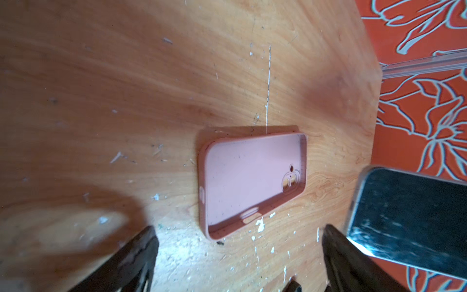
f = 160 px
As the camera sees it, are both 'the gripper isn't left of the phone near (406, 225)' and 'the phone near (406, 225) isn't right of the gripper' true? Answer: No
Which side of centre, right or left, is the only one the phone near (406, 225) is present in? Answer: Right
